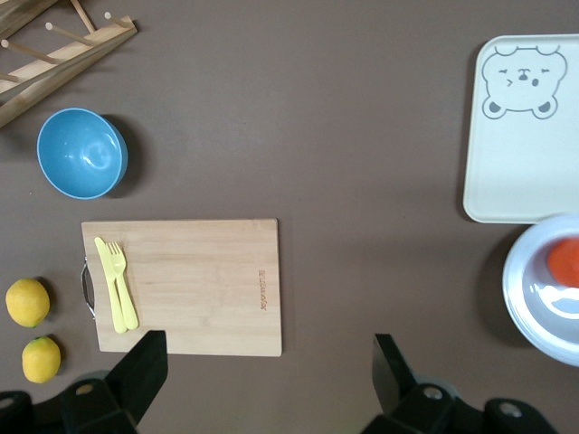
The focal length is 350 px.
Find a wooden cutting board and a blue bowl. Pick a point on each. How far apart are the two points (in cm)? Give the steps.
Wooden cutting board: pixel (202, 278), depth: about 58.3 cm
Blue bowl: pixel (83, 157), depth: about 55.7 cm
Gap across the image: about 26.9 cm
Depth gap = 58.3 - 55.7 = 2.6 cm
Distance = sqrt(gap across the image^2 + depth gap^2) = sqrt(26.9^2 + 2.6^2) = 27.0 cm
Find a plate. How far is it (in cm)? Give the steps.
Pixel: (544, 306)
Opposite edges: (541, 221), (541, 350)
Apparent size = 350 - 221 = 129 px
Real size: about 20.4 cm
Distance = focal length * real size / apparent size = 350 * 20.4 / 129 = 55.3 cm
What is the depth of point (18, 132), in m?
0.575
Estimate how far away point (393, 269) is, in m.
0.569
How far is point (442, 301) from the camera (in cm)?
57.3
